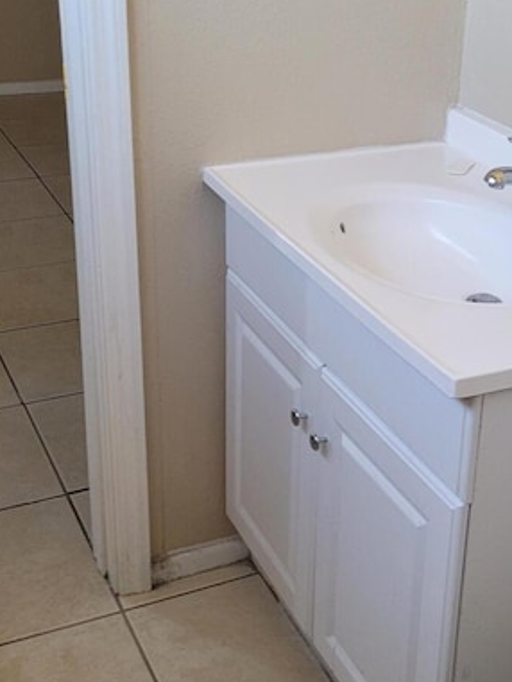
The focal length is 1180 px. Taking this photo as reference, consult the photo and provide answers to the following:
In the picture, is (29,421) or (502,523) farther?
(29,421)

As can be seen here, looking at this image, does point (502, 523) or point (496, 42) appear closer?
point (502, 523)

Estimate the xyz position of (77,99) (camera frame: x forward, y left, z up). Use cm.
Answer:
(190, 28, 39)

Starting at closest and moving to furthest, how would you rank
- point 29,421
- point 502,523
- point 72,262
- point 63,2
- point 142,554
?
1. point 502,523
2. point 63,2
3. point 142,554
4. point 29,421
5. point 72,262

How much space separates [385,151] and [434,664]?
3.10 feet

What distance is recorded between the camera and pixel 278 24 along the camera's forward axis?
1.96m

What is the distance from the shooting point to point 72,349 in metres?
3.14

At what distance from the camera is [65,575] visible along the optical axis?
2.31m

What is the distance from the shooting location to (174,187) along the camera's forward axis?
2.01m

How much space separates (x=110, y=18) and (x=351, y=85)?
0.46 meters

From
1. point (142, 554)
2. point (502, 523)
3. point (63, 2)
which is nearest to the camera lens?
point (502, 523)

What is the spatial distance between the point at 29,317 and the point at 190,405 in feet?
4.06

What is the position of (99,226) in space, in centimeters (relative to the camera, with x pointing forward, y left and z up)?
(197, 26, 19)

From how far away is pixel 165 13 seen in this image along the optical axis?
1879mm

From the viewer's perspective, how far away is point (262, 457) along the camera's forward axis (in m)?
2.07

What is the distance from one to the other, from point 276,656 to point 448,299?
766 mm

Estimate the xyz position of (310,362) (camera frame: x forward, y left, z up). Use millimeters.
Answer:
(1801, -84, -33)

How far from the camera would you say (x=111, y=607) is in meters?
2.22

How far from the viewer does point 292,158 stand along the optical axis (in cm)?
207

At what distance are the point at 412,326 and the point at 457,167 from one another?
0.67 metres

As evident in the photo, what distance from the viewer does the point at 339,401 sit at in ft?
5.66

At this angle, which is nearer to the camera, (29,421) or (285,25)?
(285,25)

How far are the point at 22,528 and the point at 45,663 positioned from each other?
42cm
